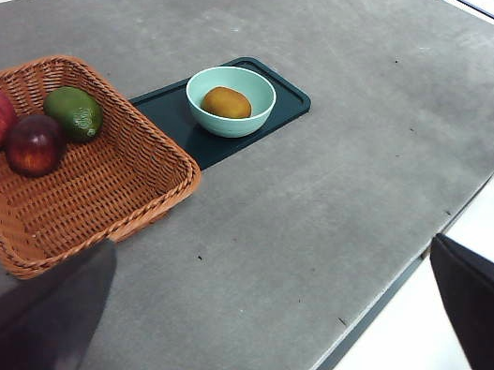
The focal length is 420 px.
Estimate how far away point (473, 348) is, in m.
0.100
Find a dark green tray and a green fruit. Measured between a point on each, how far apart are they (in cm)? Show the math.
Dark green tray: at (165, 107), depth ≈ 61.7 cm
Green fruit: at (75, 110), depth ≈ 49.6 cm
Offset across the image ≈ 7.4 cm
Depth offset = 61.7 − 49.6 = 12.1 cm
Distance = √(offset across the image² + depth offset²) = √(7.4² + 12.1²) = 14.2 cm
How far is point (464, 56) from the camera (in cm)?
86.8
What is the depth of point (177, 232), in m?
0.467
